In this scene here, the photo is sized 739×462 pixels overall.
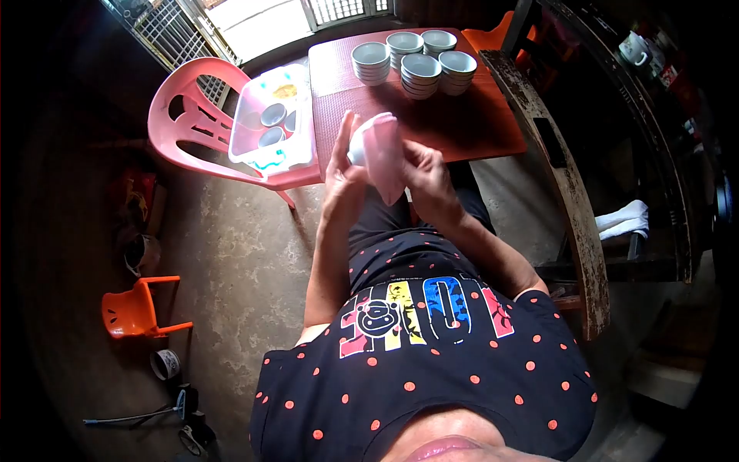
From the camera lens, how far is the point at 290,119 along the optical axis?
2.336ft

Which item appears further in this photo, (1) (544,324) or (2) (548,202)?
(2) (548,202)

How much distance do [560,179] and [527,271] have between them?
47.1 cm

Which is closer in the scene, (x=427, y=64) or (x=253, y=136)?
(x=427, y=64)

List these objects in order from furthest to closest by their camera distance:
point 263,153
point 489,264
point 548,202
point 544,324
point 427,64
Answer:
point 548,202, point 263,153, point 427,64, point 489,264, point 544,324

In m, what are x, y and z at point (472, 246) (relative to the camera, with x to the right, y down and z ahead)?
(0.139, 0.023, 0.299)

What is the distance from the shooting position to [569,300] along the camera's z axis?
0.570m

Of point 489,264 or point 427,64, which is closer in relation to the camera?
point 489,264

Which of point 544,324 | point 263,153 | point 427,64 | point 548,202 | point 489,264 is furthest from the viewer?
point 548,202

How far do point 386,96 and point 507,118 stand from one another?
0.362 m

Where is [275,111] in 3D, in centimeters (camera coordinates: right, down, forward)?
(-34.2, -42.6, 73.3)

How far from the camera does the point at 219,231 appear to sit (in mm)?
1209

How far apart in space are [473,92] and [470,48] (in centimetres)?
28.6

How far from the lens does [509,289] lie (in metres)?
0.310

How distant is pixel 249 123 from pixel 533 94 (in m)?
1.028

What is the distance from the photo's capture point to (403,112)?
22.94 inches

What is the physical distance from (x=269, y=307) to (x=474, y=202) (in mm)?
1053

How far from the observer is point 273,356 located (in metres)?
0.285

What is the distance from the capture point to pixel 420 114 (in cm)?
58.1

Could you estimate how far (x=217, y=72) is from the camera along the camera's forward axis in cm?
52.3

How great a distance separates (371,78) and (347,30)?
1215mm

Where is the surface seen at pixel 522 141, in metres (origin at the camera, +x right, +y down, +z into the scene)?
(0.447, -0.259, 0.553)

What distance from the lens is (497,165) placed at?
1.115 metres
